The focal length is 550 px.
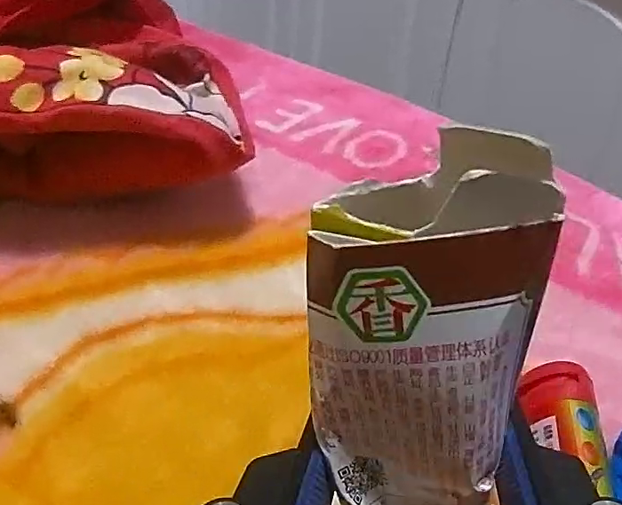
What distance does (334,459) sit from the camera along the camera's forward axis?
0.330ft

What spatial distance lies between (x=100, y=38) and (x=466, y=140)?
0.23m

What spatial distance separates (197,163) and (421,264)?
16.4 centimetres

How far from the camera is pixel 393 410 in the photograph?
0.09 metres

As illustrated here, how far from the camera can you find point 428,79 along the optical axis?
921 millimetres

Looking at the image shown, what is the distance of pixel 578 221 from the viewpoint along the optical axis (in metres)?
0.28

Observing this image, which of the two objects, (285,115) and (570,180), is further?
(285,115)

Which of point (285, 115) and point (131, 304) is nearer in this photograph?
point (131, 304)

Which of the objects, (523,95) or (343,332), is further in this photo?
(523,95)

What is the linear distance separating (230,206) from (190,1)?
50.55 inches

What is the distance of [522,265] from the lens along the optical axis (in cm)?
7.6

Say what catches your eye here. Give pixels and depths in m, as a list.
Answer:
- torn paper packet (431,332): 0.081 m
- blanket (9,359): 0.188 m

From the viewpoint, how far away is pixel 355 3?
3.188ft

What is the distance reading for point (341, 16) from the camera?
1.01 m

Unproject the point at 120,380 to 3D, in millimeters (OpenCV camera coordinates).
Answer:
(-70, 44, 185)

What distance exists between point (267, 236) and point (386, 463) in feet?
0.54

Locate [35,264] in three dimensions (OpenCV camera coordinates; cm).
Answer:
(-12.7, 0.4, 22.8)

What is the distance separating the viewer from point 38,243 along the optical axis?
0.787 feet
